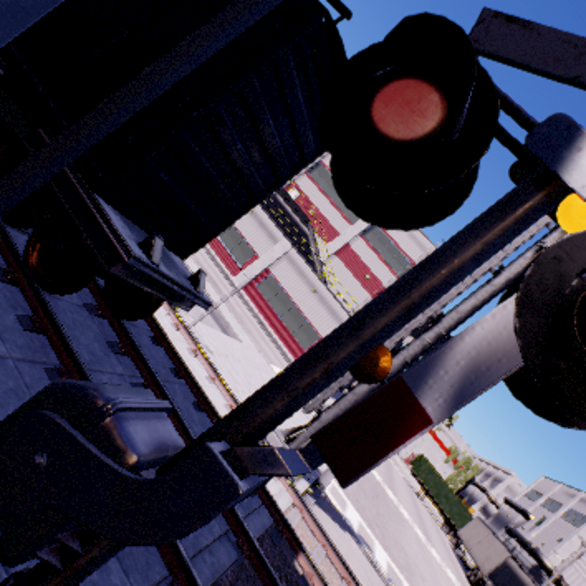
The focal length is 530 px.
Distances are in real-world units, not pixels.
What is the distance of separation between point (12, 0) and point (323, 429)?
154 inches

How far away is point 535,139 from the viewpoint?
2.25 m

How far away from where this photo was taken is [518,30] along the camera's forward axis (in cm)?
265

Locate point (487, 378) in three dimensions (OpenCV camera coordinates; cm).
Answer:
(79, 34, 221)

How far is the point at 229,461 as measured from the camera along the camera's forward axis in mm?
2212

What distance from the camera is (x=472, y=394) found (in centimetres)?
221

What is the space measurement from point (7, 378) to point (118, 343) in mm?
3060

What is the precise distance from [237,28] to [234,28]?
4 cm

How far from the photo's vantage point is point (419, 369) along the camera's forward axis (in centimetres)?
226

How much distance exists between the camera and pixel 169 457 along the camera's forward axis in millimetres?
2429

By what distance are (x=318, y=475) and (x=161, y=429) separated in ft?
45.0

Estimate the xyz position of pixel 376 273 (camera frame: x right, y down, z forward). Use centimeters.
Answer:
(720, -178, 4617)

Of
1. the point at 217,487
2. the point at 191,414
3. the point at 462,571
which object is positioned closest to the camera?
the point at 217,487

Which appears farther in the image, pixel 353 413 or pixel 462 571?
pixel 462 571

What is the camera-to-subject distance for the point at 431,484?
62.4 m

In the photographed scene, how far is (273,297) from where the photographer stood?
39.0 meters

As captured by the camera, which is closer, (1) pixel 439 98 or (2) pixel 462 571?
(1) pixel 439 98

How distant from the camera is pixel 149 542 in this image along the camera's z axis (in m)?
1.95

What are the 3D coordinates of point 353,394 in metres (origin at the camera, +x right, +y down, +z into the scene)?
(1.42, 2.38, 12.80)

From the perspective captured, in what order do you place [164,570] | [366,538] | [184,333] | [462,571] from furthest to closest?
1. [462,571]
2. [366,538]
3. [184,333]
4. [164,570]

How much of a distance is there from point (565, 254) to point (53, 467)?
213cm

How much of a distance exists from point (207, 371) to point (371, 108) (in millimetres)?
10419

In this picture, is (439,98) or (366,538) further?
(366,538)
